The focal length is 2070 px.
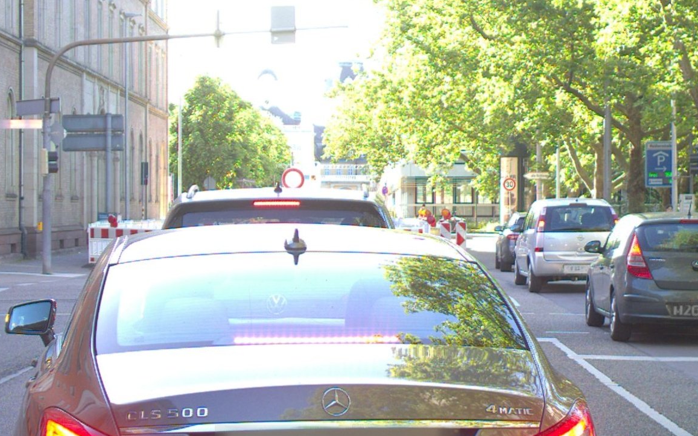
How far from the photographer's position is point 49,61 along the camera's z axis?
186 ft

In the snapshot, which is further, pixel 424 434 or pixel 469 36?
pixel 469 36

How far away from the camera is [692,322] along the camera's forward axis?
22.6 metres

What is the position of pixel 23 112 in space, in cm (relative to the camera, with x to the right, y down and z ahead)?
(-851, -274, 5425)

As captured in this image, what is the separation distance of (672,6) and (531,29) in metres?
16.4

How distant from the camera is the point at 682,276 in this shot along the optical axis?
2261 centimetres

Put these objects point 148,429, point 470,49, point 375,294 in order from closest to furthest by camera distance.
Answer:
point 148,429 → point 375,294 → point 470,49

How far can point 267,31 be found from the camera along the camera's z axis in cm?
4787

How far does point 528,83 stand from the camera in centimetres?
7994

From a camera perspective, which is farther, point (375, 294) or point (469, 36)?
point (469, 36)

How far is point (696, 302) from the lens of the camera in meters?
22.5

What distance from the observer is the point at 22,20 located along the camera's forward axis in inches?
2126

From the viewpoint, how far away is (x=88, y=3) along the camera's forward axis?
64.1m

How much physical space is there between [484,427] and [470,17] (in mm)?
70752

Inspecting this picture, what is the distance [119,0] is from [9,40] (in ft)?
67.0

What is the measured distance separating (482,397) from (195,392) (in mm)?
808

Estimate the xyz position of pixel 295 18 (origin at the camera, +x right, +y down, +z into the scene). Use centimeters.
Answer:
(-124, -461, 4803)

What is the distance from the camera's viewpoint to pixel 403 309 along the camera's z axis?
756cm

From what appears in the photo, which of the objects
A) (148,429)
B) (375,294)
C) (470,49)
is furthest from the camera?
(470,49)

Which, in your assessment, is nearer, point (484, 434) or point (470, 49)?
point (484, 434)

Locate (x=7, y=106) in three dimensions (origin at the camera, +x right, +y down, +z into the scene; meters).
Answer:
(-8.71, -2.84, 52.91)

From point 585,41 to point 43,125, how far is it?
23.2 meters

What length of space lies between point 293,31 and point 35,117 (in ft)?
20.7
